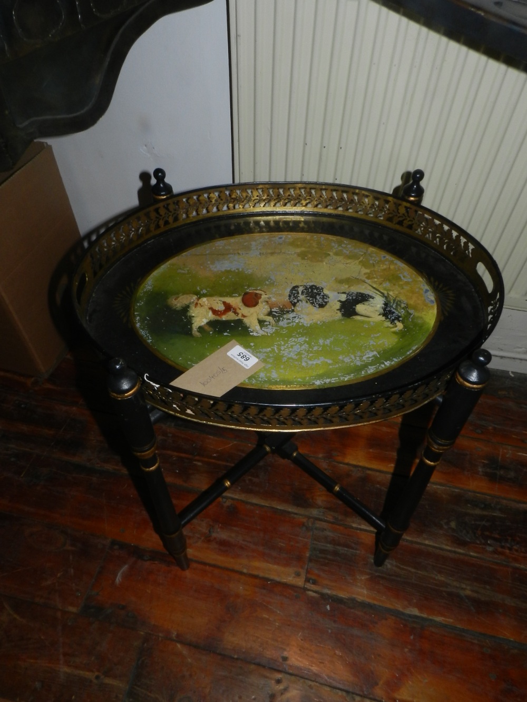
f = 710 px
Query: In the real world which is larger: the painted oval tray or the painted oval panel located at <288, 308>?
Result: The painted oval tray
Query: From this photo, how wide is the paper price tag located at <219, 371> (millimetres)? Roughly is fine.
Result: ~54 mm
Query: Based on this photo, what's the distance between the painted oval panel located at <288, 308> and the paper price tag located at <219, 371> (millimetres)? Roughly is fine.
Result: ~169 mm
